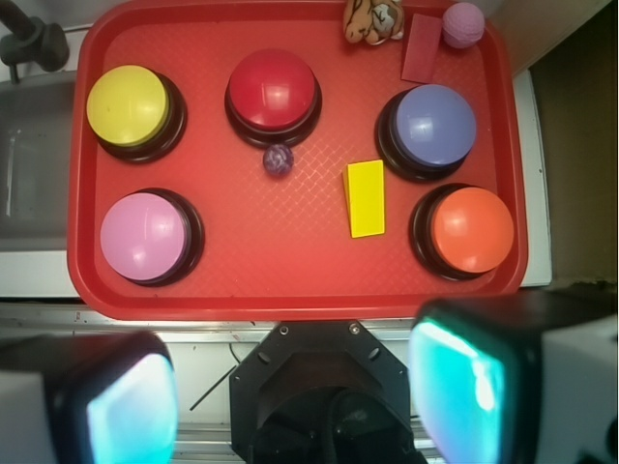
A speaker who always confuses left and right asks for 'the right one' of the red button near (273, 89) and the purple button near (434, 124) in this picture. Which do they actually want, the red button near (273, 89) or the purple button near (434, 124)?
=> the red button
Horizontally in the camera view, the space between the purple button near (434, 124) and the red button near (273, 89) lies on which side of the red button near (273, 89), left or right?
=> right
